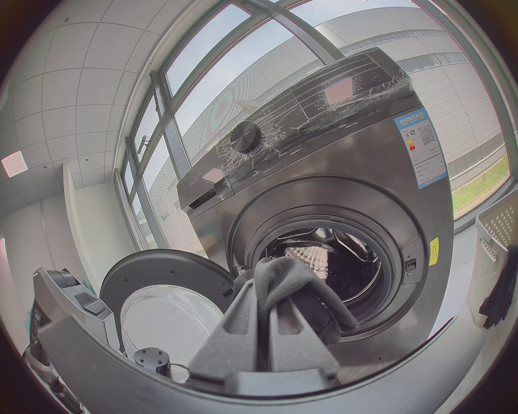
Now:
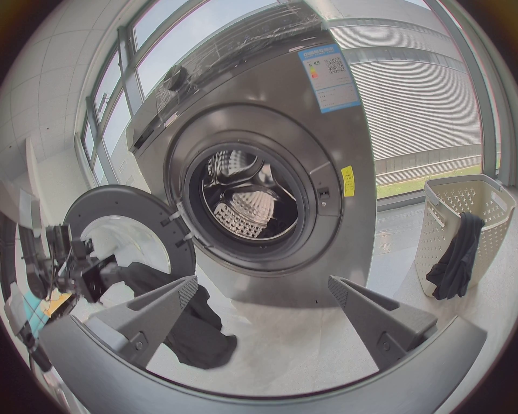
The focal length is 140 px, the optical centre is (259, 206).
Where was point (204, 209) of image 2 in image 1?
hidden
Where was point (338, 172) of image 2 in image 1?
[427, 244]
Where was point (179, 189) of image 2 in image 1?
[244, 257]
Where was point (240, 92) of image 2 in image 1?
[335, 163]
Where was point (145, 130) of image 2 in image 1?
[206, 192]
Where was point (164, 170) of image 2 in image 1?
[228, 236]
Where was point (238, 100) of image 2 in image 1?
[332, 173]
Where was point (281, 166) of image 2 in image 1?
[375, 243]
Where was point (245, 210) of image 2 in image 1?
hidden
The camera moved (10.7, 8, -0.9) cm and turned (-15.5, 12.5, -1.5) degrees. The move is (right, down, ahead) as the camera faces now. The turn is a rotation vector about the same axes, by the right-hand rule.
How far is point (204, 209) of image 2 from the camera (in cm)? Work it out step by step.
In image 1: hidden, so can't triangulate
Depth by eye: about 42.5 cm
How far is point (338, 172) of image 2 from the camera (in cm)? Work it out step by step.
In image 1: (427, 244)
Lens distortion: too large to triangulate
Depth by eye: about 21.5 cm
